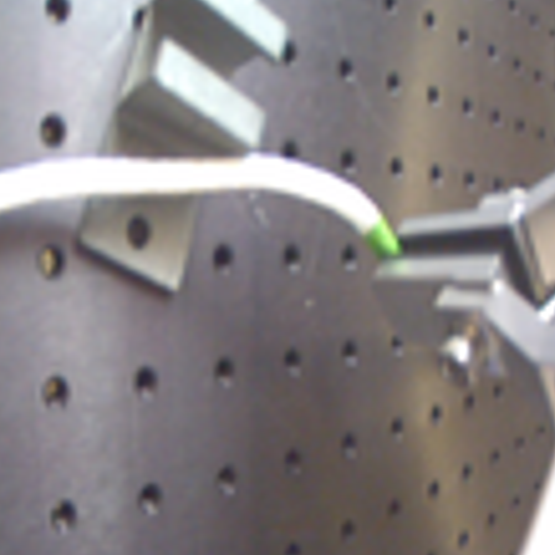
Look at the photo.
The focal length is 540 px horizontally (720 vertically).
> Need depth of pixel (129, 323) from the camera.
13.4 centimetres
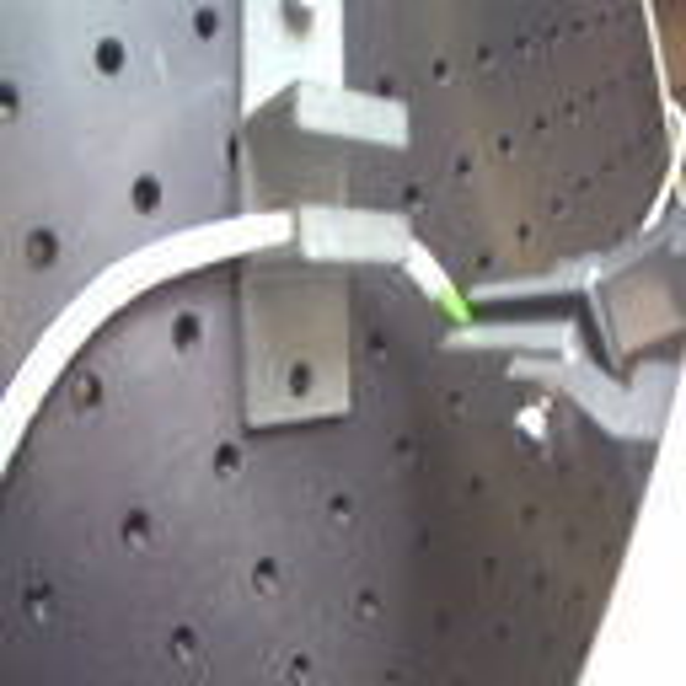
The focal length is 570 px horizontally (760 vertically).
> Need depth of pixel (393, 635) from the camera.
15.8 centimetres
